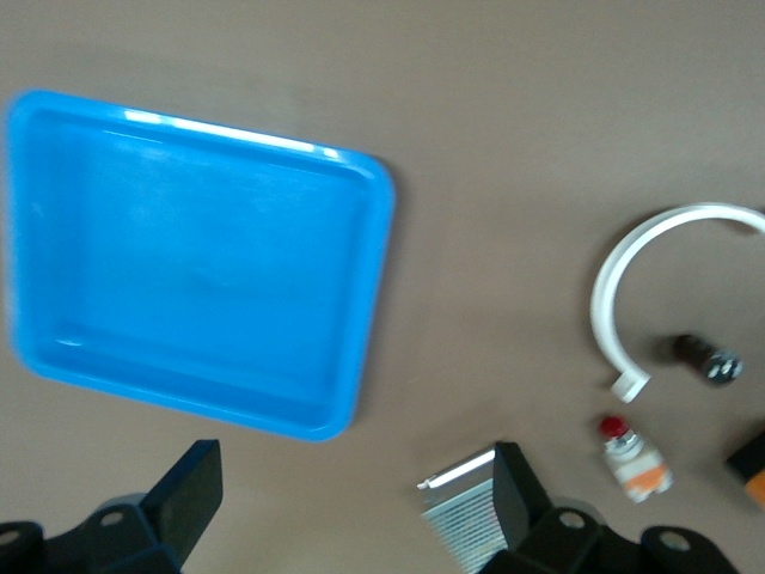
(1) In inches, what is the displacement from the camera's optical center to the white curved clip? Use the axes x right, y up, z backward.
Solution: (8.4, -3.0, -15.6)
